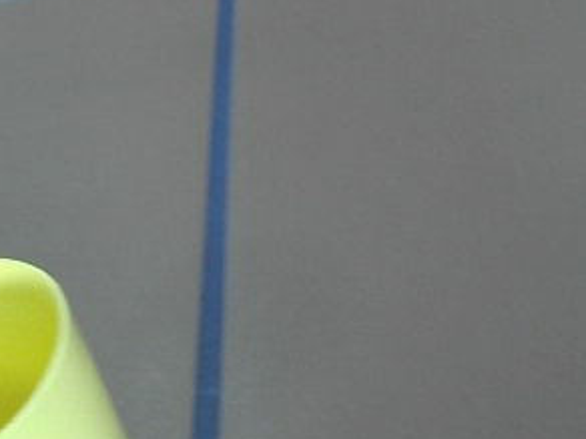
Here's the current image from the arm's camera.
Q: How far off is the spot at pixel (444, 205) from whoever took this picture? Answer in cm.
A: 36.7 centimeters
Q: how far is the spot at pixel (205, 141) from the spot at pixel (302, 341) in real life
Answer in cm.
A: 13.8 centimeters
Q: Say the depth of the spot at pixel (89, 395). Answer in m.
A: 0.264 meters
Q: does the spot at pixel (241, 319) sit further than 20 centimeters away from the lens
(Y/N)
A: Y
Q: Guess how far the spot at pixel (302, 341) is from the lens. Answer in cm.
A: 34.0 centimeters
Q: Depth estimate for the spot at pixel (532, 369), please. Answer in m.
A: 0.304 meters
